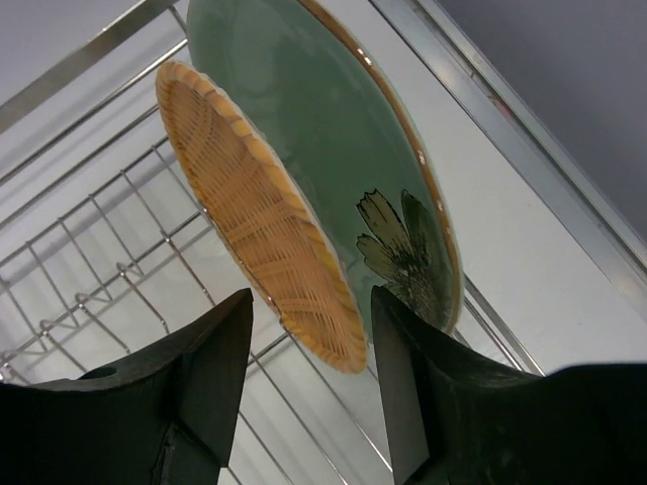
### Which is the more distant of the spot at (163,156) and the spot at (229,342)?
the spot at (163,156)

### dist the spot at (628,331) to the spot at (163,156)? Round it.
approximately 15 in

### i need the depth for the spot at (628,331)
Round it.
approximately 12 in

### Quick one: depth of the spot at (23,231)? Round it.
approximately 13 in

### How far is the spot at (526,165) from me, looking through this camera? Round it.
approximately 12 in

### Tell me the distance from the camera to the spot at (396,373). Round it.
approximately 4 in

